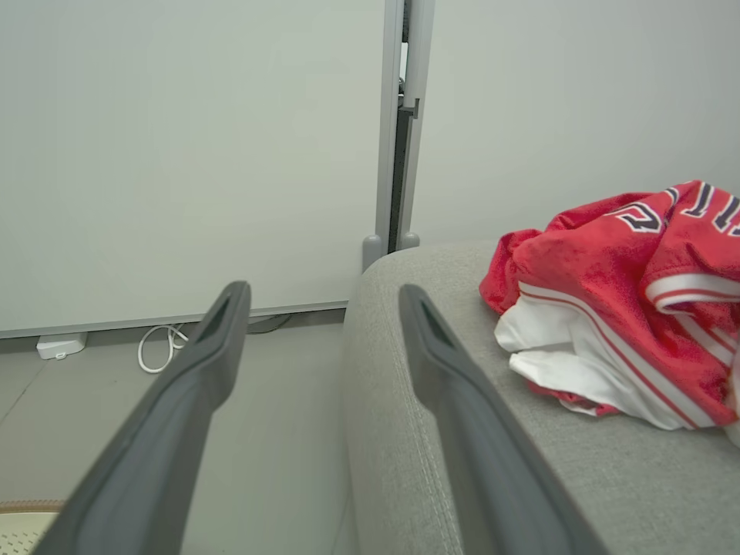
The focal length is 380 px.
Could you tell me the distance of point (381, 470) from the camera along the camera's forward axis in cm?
30.1

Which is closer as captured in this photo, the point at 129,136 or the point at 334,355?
the point at 129,136

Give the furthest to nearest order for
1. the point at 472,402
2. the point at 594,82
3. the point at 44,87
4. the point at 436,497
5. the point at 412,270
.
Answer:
the point at 594,82 > the point at 44,87 > the point at 412,270 > the point at 436,497 > the point at 472,402

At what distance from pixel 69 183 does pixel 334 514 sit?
2.292 feet

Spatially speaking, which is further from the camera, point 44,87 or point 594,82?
point 594,82

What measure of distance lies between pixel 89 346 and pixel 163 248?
33.5cm

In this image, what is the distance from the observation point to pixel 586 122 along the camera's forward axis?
73.2cm

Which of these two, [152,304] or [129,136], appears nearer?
[129,136]

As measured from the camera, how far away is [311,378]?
0.757m

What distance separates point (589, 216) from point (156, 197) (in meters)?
0.654

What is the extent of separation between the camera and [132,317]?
29.76 inches

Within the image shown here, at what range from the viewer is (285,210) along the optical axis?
0.708 meters

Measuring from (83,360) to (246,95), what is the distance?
0.660 m

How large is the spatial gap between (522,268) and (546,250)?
24 millimetres

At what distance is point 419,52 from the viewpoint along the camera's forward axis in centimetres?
61.6

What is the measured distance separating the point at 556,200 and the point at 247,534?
0.822 m

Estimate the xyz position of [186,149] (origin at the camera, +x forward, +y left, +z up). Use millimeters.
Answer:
(612, 315, 220)

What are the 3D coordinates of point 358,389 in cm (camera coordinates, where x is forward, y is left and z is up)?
(39.4, 1.3, -11.8)

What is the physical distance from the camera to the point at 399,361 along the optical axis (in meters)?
0.347

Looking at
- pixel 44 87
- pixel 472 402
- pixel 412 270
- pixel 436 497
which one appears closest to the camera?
pixel 472 402

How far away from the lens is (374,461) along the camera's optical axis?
31.6 centimetres

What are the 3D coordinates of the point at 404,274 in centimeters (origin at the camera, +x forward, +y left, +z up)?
(45.7, -4.0, 0.3)

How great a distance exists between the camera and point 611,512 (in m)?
0.218
